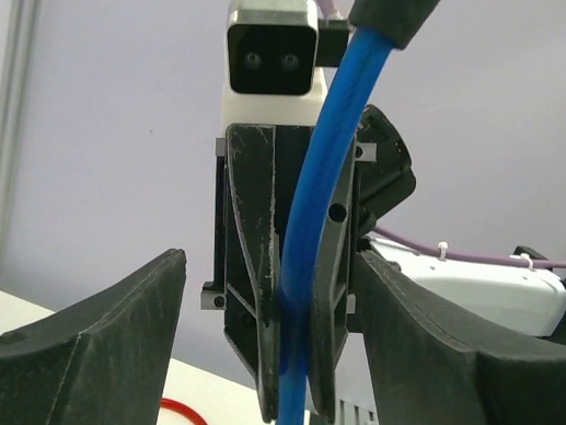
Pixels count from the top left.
- Where along the depth axis is pixel (336,43), counting from the camera, in cm?
= 19.6
- need distance pixel (418,254) to pixel (319,302)
Use cm.
= 22.7
- How far is pixel (24,147) from me, looking through this camera, in cm?
= 76.4
- Need the farther of pixel (418,254) and pixel (319,302) from the camera.
= pixel (418,254)
- How much farther into the scene does pixel (522,72) lie than pixel (290,89), in cm?
= 38.7
- How far does pixel (183,156) lie from the point of view of this shot, in cm?
= 73.1
